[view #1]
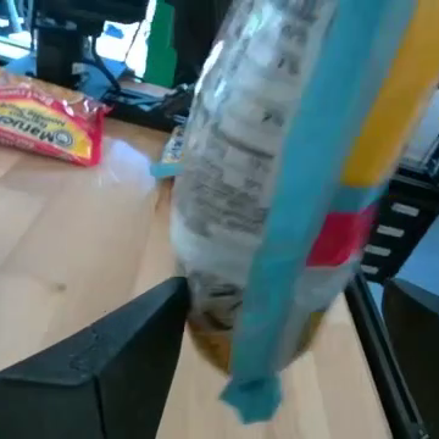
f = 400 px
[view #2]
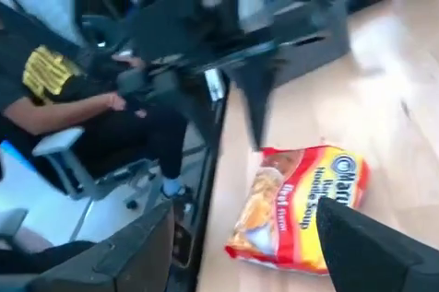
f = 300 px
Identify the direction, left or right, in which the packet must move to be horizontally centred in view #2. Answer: left
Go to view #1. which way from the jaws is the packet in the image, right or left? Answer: left
